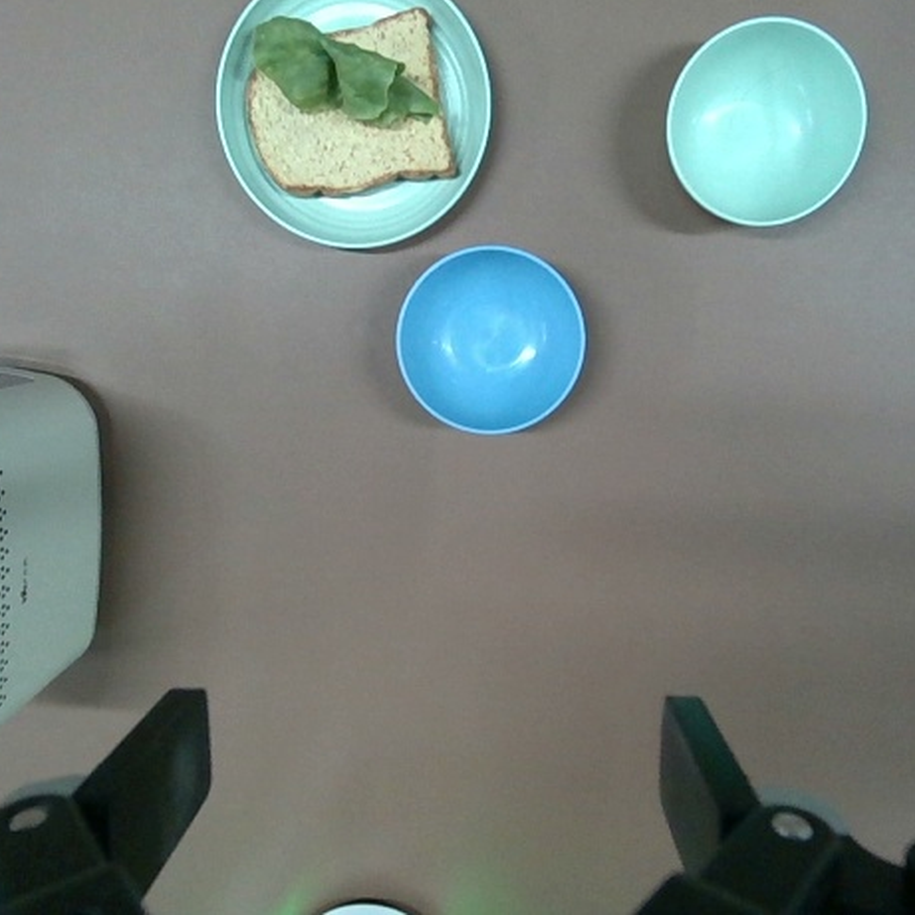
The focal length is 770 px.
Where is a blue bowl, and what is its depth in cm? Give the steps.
Position in the image: (489, 338)
Edge pixels: (397, 340), (584, 340)
Span in pixels = 584 − 397 = 187 px
Actual span ≈ 13.6 cm
Distance = focal length × actual span ÷ span in pixels = 770 × 13.6 ÷ 187 = 56.0 cm
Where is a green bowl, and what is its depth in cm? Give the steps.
Position in the image: (767, 110)
Edge pixels: (767, 16), (767, 225)
Span in pixels = 225 − 16 = 209 px
Actual span ≈ 13.9 cm
Distance = focal length × actual span ÷ span in pixels = 770 × 13.9 ÷ 209 = 51.2 cm
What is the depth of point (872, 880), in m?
0.101
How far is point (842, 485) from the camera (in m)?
0.621
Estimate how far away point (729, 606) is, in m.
0.643
